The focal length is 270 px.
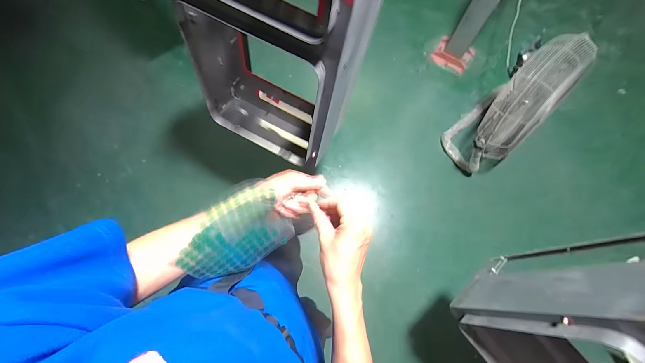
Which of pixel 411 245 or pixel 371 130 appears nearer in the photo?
pixel 411 245

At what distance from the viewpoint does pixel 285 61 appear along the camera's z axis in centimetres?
143.2

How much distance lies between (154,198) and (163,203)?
52 mm

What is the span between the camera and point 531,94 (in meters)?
1.108

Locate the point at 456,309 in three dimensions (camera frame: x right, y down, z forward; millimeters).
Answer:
(356, 342, 723)

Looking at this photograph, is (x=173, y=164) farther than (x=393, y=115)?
No

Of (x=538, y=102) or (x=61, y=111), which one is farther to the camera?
(x=61, y=111)

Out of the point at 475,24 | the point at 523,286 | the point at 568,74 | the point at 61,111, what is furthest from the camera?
the point at 61,111

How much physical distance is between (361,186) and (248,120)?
67.3cm

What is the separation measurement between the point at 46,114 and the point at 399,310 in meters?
2.001

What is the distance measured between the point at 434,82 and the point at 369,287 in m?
1.151

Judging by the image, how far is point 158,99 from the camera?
1472 millimetres

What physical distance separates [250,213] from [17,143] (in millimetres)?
1742

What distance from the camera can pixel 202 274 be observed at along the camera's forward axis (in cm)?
38.4

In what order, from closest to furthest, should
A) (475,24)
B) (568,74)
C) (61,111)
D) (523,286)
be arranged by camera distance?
1. (523,286)
2. (568,74)
3. (475,24)
4. (61,111)

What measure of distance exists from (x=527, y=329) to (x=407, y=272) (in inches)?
26.87

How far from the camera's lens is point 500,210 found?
4.357ft

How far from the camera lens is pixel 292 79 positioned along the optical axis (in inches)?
57.89

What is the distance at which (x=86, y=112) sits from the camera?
144.6 centimetres

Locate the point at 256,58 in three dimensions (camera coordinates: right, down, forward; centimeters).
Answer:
(-34.8, -64.6, 142.8)

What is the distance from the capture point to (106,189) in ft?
4.576

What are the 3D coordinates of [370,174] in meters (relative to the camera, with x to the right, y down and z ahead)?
(0.241, -0.036, 1.364)

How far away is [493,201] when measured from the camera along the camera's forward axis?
1.355 metres
